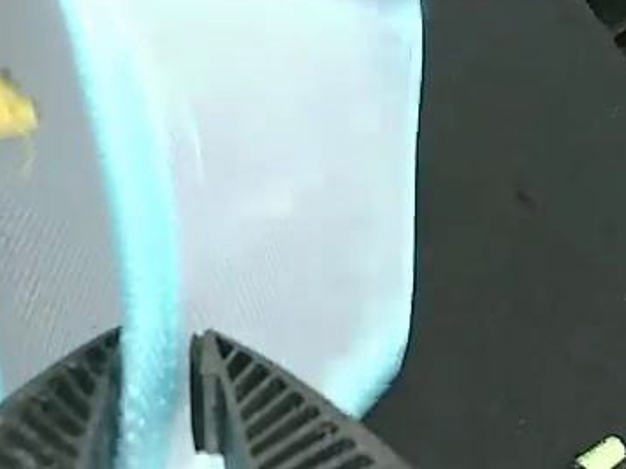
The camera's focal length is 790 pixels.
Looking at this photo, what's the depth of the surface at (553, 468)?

35.4 centimeters

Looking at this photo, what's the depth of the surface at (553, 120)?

41.0 centimeters

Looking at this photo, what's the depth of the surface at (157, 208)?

12.9 centimeters

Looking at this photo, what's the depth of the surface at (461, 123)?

38.7 centimeters

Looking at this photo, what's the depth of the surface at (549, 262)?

38.5 centimeters

